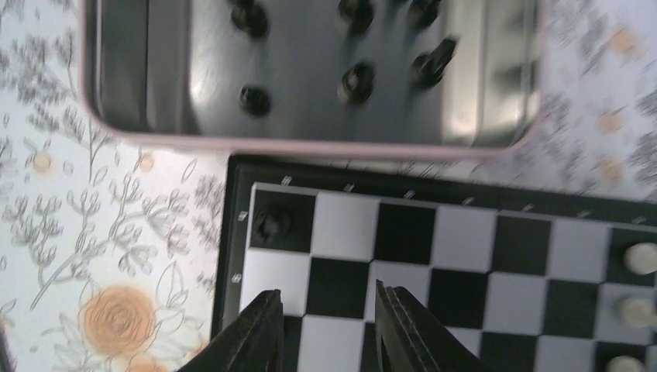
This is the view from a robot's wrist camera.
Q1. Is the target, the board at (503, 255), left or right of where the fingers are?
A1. For the board at (503, 255), it's right.

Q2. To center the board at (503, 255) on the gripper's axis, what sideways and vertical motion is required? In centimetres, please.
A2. Shift 8.8 cm right and 3.6 cm down.

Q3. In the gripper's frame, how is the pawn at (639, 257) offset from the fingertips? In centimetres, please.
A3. Move 16.2 cm right, 3.7 cm down and 7.6 cm forward.

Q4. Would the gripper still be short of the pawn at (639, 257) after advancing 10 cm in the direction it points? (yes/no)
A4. No.

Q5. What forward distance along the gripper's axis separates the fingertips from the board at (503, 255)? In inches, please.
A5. Still 3.0 in.

